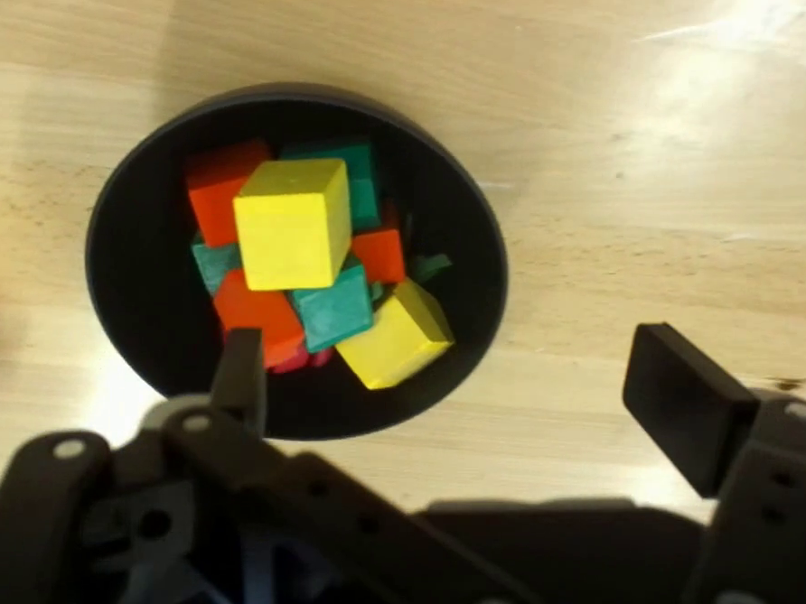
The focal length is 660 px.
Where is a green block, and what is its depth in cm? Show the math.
Location: (334, 310)
Edges: (301, 321), (369, 289)
Size in the image = sqrt((369 - 301)^2 + (321 - 289)^2) = 75 px
Real size ≈ 3.0 cm
Depth = focal length * real size / size in the image = 660 * 3.0 / 75 = 26.4 cm
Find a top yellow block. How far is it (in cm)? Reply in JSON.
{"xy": [291, 236], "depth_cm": 23.3}
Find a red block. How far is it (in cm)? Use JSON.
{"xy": [220, 196], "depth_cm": 25.7}
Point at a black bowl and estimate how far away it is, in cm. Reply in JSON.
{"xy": [469, 294], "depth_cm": 28.3}
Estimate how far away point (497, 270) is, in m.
0.257
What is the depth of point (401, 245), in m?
0.286
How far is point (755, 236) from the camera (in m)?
0.321
